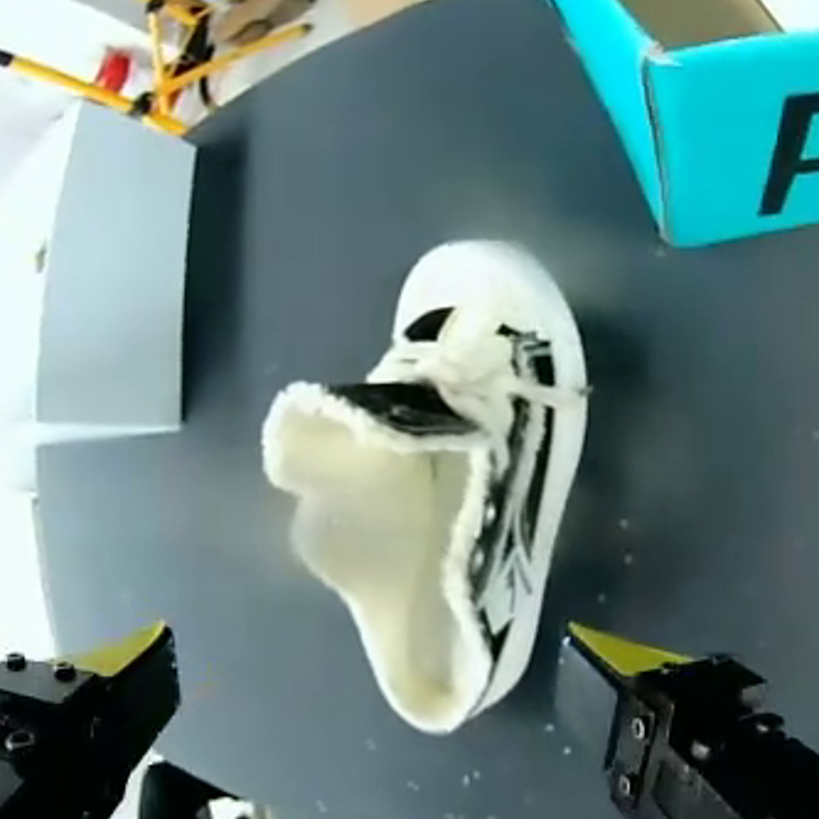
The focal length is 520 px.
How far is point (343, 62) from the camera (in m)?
0.341
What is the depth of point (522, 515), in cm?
22.6
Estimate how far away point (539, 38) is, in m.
0.252
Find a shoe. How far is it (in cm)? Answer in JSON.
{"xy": [426, 470], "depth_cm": 25.8}
